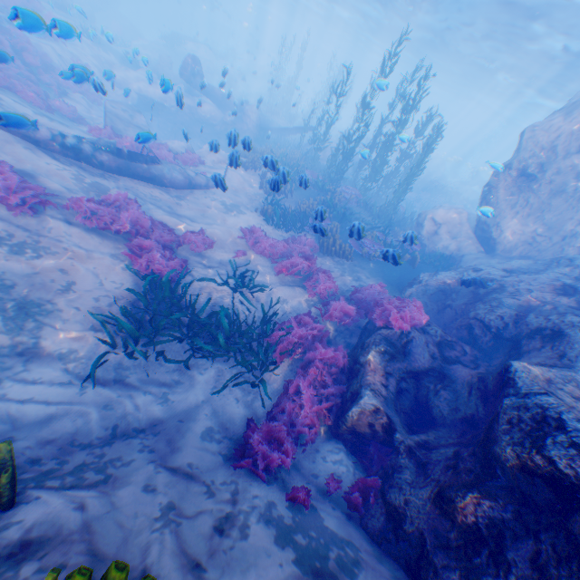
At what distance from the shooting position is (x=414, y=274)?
39.8ft

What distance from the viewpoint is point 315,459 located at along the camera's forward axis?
5.57 metres

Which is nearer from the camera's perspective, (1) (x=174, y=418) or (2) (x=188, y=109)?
(1) (x=174, y=418)

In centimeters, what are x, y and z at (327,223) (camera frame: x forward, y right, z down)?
(1369, 178, -314)

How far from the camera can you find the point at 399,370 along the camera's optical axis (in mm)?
6480

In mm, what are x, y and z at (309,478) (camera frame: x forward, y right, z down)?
(5188, 349, 3364)

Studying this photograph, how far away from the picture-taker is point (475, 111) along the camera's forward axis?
201 ft

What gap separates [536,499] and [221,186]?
960 centimetres

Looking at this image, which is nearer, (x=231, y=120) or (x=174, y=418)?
(x=174, y=418)

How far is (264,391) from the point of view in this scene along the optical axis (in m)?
6.09

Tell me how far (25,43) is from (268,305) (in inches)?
746

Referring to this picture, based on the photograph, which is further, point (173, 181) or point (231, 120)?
point (231, 120)

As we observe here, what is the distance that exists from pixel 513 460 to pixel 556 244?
42.5 feet

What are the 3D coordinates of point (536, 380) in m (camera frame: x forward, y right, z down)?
(4.64, 3.95, 1.44)

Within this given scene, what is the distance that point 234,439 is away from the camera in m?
5.48

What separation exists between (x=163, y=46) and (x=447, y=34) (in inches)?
1142

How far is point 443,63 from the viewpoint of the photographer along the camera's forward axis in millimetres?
36031

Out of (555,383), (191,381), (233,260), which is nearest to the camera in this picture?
(555,383)

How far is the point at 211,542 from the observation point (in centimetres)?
309

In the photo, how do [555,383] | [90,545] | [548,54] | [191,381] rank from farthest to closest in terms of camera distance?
[548,54], [191,381], [555,383], [90,545]

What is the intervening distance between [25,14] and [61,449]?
25.8 feet

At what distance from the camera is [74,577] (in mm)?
1710

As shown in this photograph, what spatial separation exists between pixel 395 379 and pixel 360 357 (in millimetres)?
858
